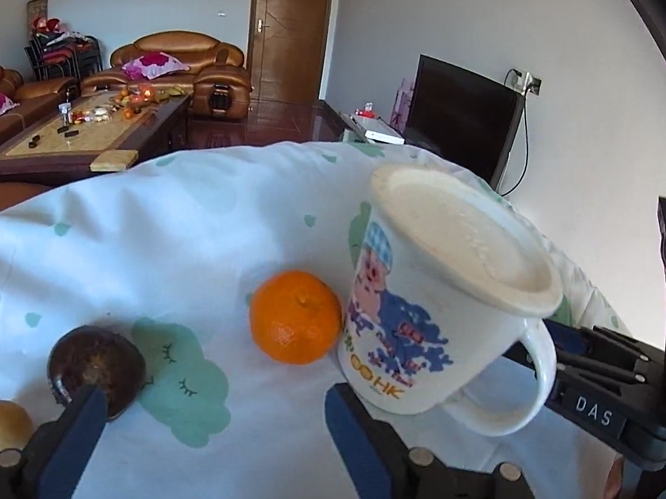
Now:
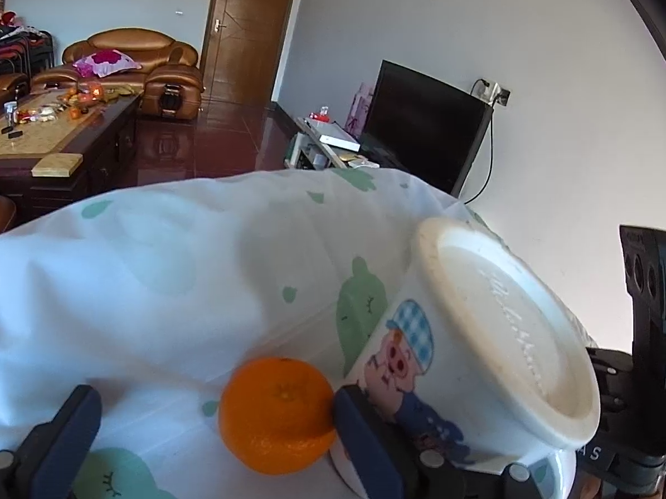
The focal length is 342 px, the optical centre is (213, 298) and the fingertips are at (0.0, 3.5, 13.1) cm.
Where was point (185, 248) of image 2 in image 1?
[229, 184]
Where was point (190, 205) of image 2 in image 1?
[232, 159]
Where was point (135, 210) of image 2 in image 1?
[193, 161]
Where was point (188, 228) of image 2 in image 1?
[230, 173]
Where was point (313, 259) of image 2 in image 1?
[327, 199]
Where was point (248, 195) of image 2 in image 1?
[276, 154]
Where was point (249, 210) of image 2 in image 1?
[277, 164]
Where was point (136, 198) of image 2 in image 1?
[193, 155]
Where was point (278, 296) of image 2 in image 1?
[301, 221]
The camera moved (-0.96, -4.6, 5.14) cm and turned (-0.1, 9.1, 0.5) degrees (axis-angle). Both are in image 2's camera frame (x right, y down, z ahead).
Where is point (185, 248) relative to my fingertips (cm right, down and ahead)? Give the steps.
In image 1: (229, 184)
Lens distortion: too large to triangulate
Estimated depth ≈ 13.8 cm
Right of the camera = (x − centre x) × depth ÷ focal length = (185 − 213) × 13.8 ÷ 342 = -1.1 cm
Down from the camera = (y − centre y) × depth ÷ focal length = (248 − 298) × 13.8 ÷ 342 = -2.0 cm
Offset = (right, down, depth) − fingertips = (-1.1, -2.0, 13.8) − (0.0, 3.5, 13.1) = (-1.1, -5.5, 0.7) cm
Would closing now pinch that exact spot? no
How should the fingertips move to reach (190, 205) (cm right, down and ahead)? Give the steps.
In image 1: (232, 159)
Lens distortion: too large to triangulate
Estimated depth ≈ 14.9 cm
Right of the camera = (x − centre x) × depth ÷ focal length = (190 − 213) × 14.9 ÷ 342 = -1.0 cm
Down from the camera = (y − centre y) × depth ÷ focal length = (205 − 298) × 14.9 ÷ 342 = -4.1 cm
Offset = (right, down, depth) − fingertips = (-1.0, -4.1, 14.9) − (0.0, 3.5, 13.1) = (-1.0, -7.6, 1.8) cm
Would closing now pinch that exact spot? no
